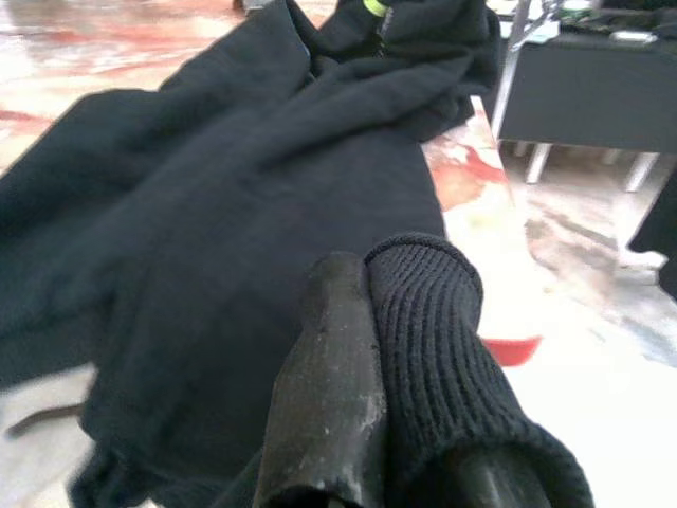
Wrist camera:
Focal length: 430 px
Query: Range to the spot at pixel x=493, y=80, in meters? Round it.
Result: roughly 0.28 meters
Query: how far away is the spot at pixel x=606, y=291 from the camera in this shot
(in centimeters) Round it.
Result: roughly 115 centimeters
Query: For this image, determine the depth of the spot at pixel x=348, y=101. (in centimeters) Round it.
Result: roughly 23 centimeters
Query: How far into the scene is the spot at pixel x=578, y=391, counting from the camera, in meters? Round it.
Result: roughly 0.93 meters
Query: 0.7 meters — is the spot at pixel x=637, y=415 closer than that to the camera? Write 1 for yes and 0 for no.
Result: 0
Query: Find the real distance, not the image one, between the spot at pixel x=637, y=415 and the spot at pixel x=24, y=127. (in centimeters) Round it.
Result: roughly 112 centimeters
